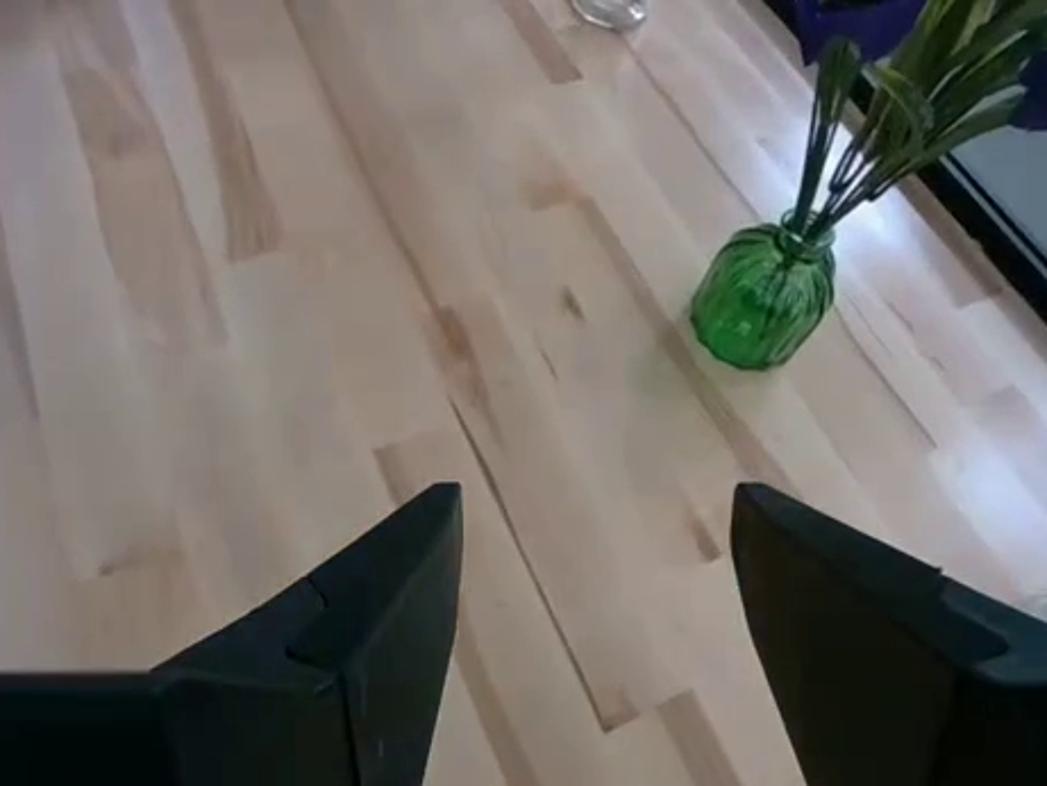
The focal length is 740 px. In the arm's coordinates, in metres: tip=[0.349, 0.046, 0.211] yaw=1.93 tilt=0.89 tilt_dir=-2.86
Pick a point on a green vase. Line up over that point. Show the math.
Green vase: pixel (764, 296)
Going straight down, the gripper lands at: (517, 709)
Error right in the picture ≈ 0.114 m
Error up in the picture ≈ 0.188 m
Picture right, in the arm's axes = (cos(yaw), sin(yaw)) = (cos(1.93), sin(1.93)) = (-0.352, 0.936)
Picture up, in the arm's axes = (-sin(yaw), cos(yaw)) = (-0.936, -0.352)
Move = error right · picture right + error up · picture up = 0.114 · (-0.352, 0.936) + 0.188 · (-0.936, -0.352) = (-0.216, 0.041) m
New position = tip + move = (0.349, 0.046) + (-0.216, 0.041) = (0.133, 0.087) m
Length of the move = √((-0.216)² + 0.041²) = 0.220 m
Lined up before the move (within 0.02 m)? 0.220 ≥ 0.02, so no
